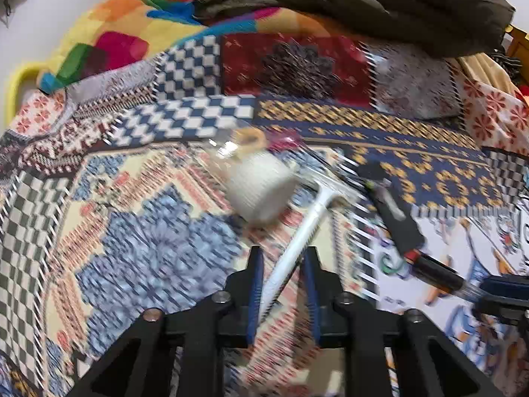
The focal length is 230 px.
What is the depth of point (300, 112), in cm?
19.5
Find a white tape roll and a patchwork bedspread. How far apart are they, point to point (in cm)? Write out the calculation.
White tape roll: pixel (260, 184), depth: about 11.1 cm
Patchwork bedspread: pixel (111, 219), depth: about 12.8 cm
Difference across the image: about 11.4 cm
Depth difference = 12.8 - 11.1 = 1.7 cm
Straight-line distance = sqrt(difference across the image^2 + depth difference^2) = sqrt(11.4^2 + 1.7^2) = 11.5 cm
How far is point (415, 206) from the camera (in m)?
0.154
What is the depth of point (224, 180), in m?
0.150
